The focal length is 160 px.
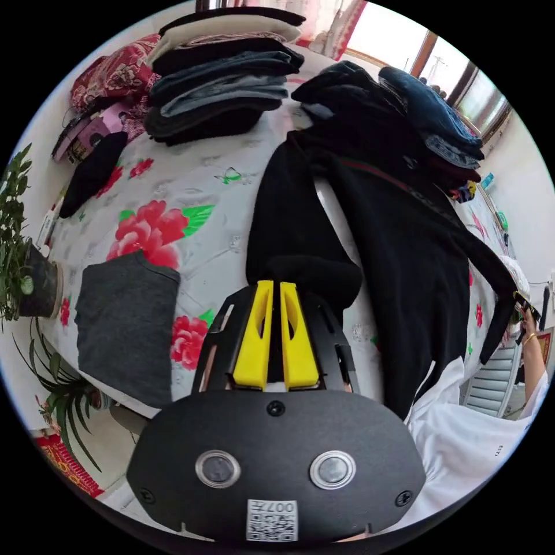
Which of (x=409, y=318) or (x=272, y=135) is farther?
(x=272, y=135)

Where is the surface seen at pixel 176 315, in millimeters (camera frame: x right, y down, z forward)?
(-163, 54, 222)

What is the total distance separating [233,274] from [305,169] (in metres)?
0.268

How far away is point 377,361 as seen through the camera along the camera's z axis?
227mm

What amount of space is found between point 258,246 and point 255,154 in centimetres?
24.7

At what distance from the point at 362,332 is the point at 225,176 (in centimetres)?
39.2

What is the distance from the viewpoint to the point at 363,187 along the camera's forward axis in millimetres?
301

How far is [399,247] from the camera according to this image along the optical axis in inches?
10.60

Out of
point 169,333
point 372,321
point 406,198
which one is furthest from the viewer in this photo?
point 406,198

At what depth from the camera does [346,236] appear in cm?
27.5

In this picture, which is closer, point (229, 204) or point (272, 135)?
point (229, 204)

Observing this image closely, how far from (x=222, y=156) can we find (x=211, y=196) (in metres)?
0.133

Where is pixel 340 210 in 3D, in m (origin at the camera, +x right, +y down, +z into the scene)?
(0.118, -0.140, 0.289)

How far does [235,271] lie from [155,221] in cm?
20.2

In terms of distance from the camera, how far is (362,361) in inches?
8.86

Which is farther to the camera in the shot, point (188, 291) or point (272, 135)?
point (272, 135)

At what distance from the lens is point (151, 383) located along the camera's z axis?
15.3cm

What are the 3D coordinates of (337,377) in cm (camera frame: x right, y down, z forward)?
(2.5, 4.2, 6.1)

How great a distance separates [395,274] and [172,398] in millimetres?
421

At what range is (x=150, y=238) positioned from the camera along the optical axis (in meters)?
0.243

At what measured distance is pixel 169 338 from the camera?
0.195 m

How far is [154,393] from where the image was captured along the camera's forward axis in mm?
149

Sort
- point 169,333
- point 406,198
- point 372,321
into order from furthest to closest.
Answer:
1. point 406,198
2. point 372,321
3. point 169,333
